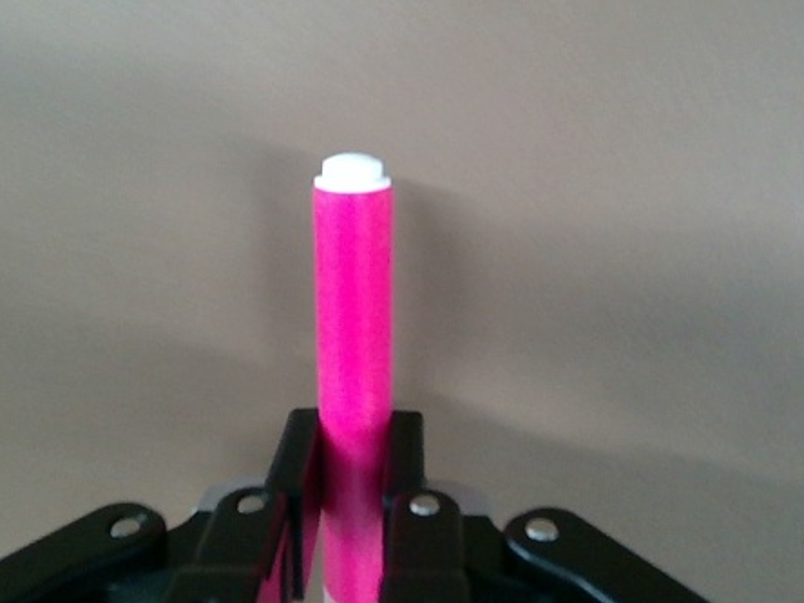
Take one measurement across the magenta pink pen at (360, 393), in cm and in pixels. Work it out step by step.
Physical span ≈ 1.5 cm
Endpoints: (317, 393), (392, 393)
Span in pixels = 392 - 317 = 75 px
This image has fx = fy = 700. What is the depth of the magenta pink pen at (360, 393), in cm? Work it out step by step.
Distance from the camera = focal length * physical span / span in pixels = 700 * 1.5 / 75 = 14.0 cm
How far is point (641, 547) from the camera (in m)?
0.182
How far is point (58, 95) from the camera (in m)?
0.175
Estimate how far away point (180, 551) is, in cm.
11.3
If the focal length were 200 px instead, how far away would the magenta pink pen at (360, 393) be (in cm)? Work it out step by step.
Distance from the camera = focal length * physical span / span in pixels = 200 * 1.5 / 75 = 4.0 cm
